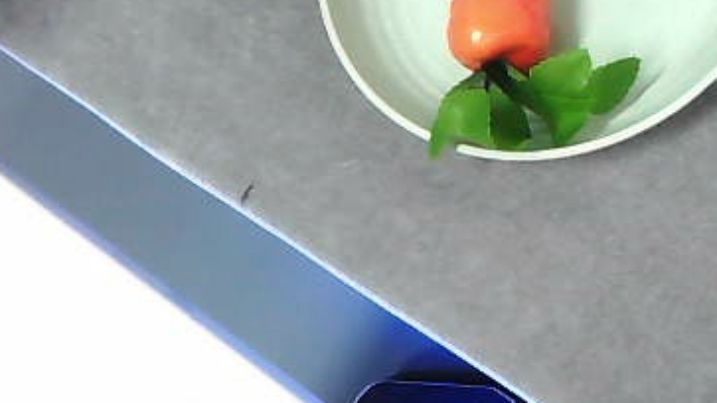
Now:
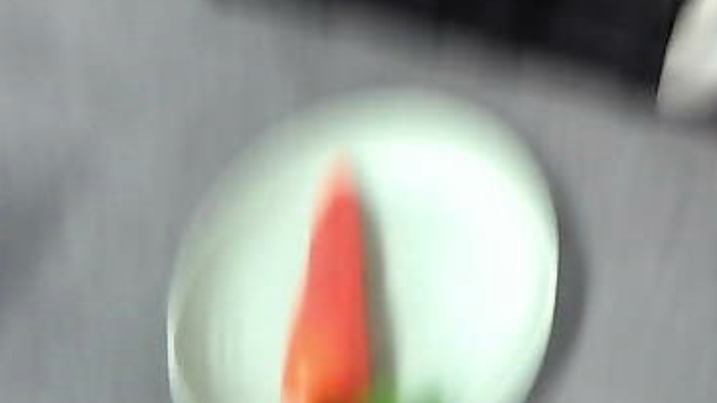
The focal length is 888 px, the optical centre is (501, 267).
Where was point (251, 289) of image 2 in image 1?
out of view
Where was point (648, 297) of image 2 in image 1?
out of view
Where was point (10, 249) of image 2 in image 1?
out of view
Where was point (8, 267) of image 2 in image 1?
out of view
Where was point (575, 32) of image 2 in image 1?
out of view
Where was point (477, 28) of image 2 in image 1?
out of view
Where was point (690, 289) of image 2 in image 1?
out of view
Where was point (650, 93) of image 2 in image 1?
out of view
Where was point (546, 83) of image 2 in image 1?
out of view
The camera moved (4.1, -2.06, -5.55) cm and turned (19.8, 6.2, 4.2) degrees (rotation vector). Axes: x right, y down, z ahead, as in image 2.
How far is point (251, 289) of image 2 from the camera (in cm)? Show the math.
Same point in image 1: out of view, so can't triangulate
Depth by eye ≈ 47.9 cm
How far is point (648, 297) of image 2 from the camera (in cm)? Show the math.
Same point in image 1: out of view, so can't triangulate
Depth by eye ≈ 43.3 cm
